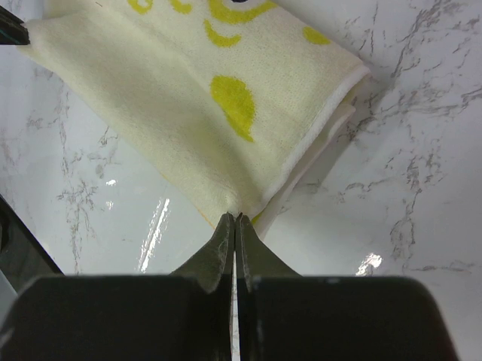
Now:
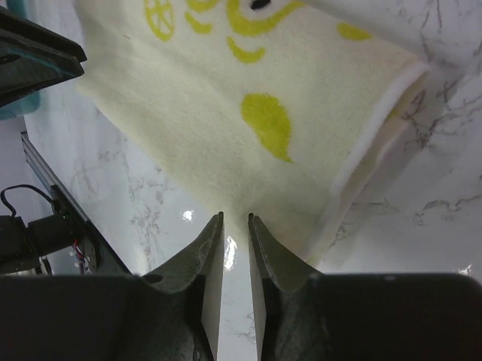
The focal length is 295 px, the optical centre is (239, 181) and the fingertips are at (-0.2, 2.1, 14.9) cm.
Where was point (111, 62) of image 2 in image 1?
[75, 21]
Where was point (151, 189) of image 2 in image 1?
[91, 162]
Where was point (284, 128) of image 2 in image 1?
[248, 110]
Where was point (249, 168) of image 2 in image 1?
[210, 145]
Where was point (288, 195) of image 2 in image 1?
[243, 171]
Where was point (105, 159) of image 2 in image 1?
[36, 126]
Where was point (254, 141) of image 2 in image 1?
[219, 118]
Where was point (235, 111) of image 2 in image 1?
[204, 89]
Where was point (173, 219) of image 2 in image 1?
[113, 195]
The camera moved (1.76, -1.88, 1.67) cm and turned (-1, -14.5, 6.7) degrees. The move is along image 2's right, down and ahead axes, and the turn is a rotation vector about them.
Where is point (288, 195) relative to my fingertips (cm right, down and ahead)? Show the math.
Same point in image 1: (243, 171)
Lens distortion: small
With the camera's turn undone = (243, 171) rotated by (1, 14.5, -6.7) degrees = (318, 160)
Disparity in y = 160 − 195 = -35 px
Pixels from centre = 160 − 181 = -21 px
Depth = (focal length × move down − pixels from centre × move ahead) / disparity = (295 × (-1.88) − (-21) × 1.67) / (-35) = (-554.6 − (-35.07)) / (-35) = -519.53 / (-35) = 14.8 cm
Right of the camera = (x − centre x) × depth / focal length = (288 − 239) × 14.8 / 295 = 2.5 cm
Down from the camera = (y − centre y) × depth / focal length = (195 − 181) × 14.8 / 295 = 0.7 cm
From the fingertips = (right, down, depth) − fingertips = (2.5, 0.7, 14.8) − (-0.2, 2.1, 14.9) = (2.7, -1.4, -0.1) cm
Would the fingertips close on that exact spot? maybe
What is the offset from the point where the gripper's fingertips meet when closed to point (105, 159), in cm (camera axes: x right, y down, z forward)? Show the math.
Same point in image 1: (36, 126)
Lens distortion: small, but the shift is too small to rely on once the turn is undone
Depth by eye ≈ 35.2 cm
Right of the camera = (x − centre x) × depth / focal length = (105 − 239) × 35.2 / 295 = -16.0 cm
Down from the camera = (y − centre y) × depth / focal length = (159 − 181) × 35.2 / 295 = -2.6 cm
From the fingertips = (right, down, depth) − fingertips = (-16.0, -2.6, 35.2) − (-0.2, 2.1, 14.9) = (-15.8, -4.7, 20.3) cm
Would the fingertips close on that exact spot? no
